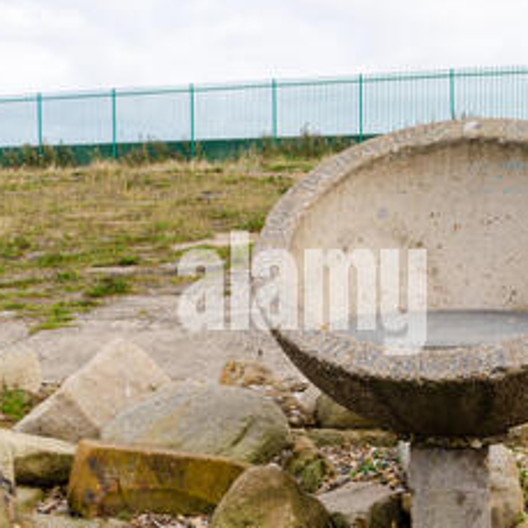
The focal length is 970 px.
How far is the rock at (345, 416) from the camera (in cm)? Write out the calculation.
Edge pixels: (318, 397), (373, 427)
Real size ≈ 32.8 cm
Size in pixels = √((373 - 318)² + (427 - 397)²) = 63 px
Depth = focal length × real size / size in pixels = 970 × 32.8 / 63 = 505.0 cm
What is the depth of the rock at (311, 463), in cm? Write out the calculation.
Edge pixels: (294, 437), (329, 479)
Real size ≈ 24.7 cm
Size in pixels = √((329 - 294)² + (479 - 437)²) = 55 px
Depth = focal length × real size / size in pixels = 970 × 24.7 / 55 = 435.6 cm
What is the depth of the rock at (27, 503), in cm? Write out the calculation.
Edge pixels: (21, 486), (21, 519)
Real size ≈ 13.8 cm
Size in pixels = 519 - 486 = 33 px
Depth = focal length × real size / size in pixels = 970 × 13.8 / 33 = 405.6 cm
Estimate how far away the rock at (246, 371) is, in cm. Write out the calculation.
Edge pixels: (219, 374), (275, 378)
Real size ≈ 33.1 cm
Size in pixels = √((275 - 219)² + (378 - 374)²) = 56 px
Depth = focal length × real size / size in pixels = 970 × 33.1 / 56 = 573.3 cm
